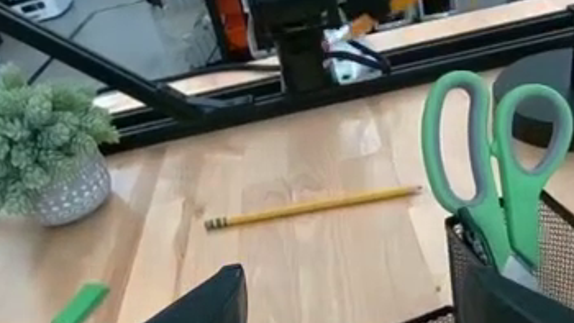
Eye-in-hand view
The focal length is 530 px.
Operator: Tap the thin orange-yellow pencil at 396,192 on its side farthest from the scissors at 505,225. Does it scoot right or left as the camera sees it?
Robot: right
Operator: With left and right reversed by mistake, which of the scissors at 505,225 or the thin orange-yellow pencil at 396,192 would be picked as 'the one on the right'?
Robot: the thin orange-yellow pencil
